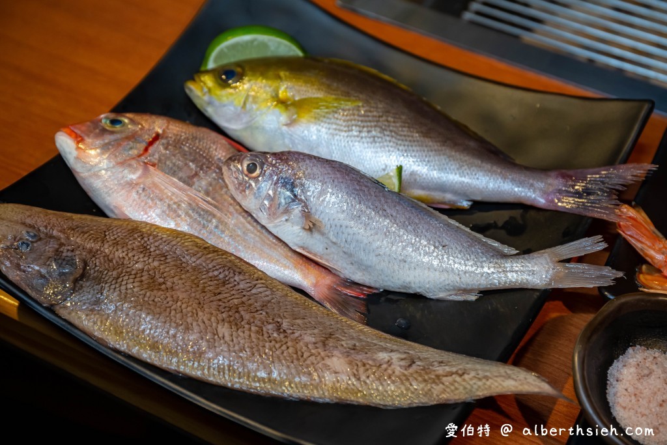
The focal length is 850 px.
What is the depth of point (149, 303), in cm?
34.3
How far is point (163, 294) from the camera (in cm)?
34.6
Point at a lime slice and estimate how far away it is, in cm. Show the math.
Pixel: (249, 45)
Endpoints: (204, 54), (296, 40)
Span in pixels = sqrt((296 - 204)^2 + (54 - 40)^2) = 93 px
Real span ≈ 5.1 cm
Depth = focal length * real span / span in pixels = 850 * 5.1 / 93 = 46.6 cm
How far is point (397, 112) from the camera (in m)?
0.417
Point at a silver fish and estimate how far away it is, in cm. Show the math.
Pixel: (389, 134)
Endpoints: (189, 81), (615, 204)
Span in pixels = sqrt((615 - 189)^2 + (204 - 81)^2) = 443 px
Real span ≈ 21.6 cm
Depth = focal length * real span / span in pixels = 850 * 21.6 / 443 = 41.4 cm
